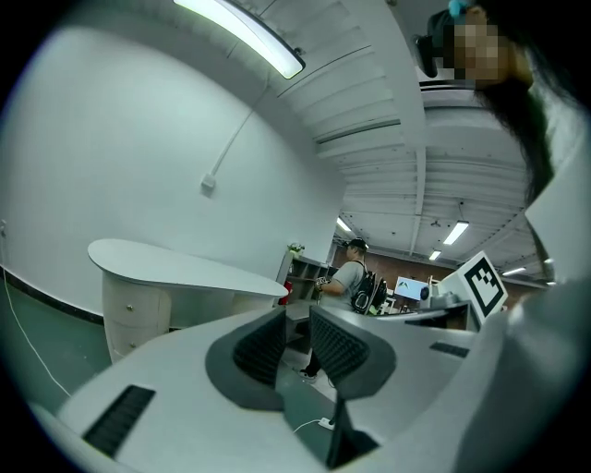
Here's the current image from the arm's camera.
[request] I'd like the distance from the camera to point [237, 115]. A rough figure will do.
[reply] 945 mm, roughly.
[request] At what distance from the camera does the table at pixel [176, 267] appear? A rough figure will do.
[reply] The depth is 574 mm.
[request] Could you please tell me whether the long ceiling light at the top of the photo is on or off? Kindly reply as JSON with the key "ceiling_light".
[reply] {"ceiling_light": "on"}
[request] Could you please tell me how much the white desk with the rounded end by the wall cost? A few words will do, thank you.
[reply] Sorry, the photo can't show its price.
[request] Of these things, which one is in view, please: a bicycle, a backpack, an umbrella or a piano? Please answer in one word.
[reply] Backpack
